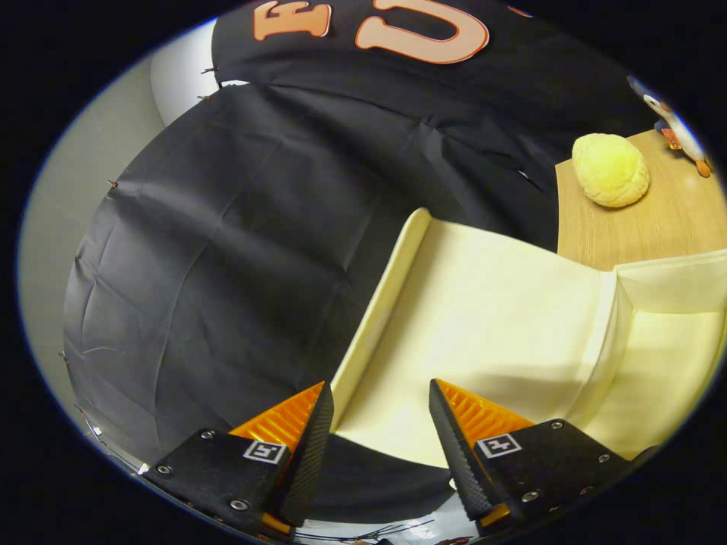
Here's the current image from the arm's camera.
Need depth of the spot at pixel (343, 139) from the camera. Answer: 657 mm.
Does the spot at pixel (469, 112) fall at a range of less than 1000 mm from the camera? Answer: Yes.
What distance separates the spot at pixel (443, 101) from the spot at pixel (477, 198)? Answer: 377 mm.
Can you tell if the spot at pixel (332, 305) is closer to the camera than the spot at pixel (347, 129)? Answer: Yes.
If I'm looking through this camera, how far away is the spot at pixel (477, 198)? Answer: 668 mm.
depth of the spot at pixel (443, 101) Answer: 554 mm.
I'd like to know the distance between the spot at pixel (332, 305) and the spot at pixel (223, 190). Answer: 503 mm.
